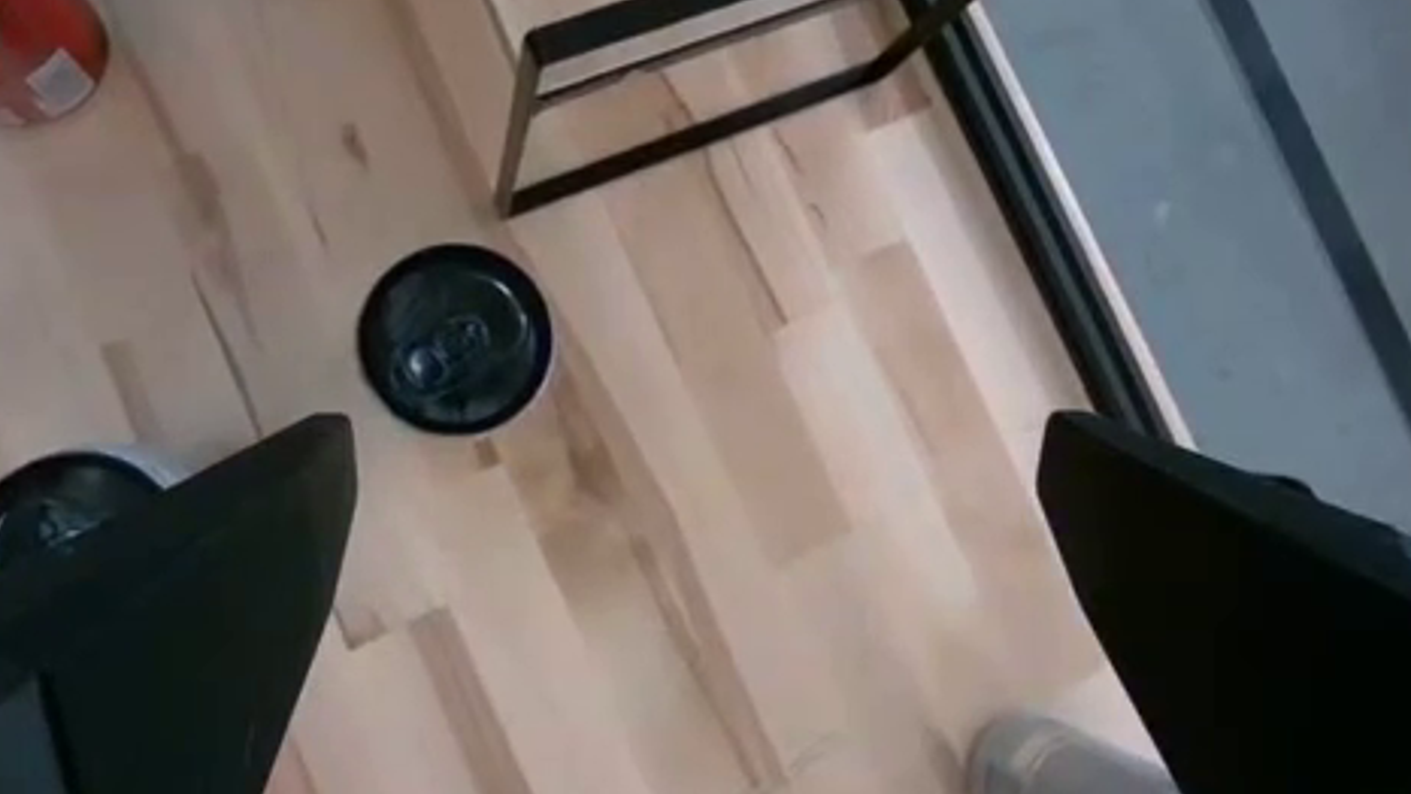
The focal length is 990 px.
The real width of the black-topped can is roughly 5.4 cm.
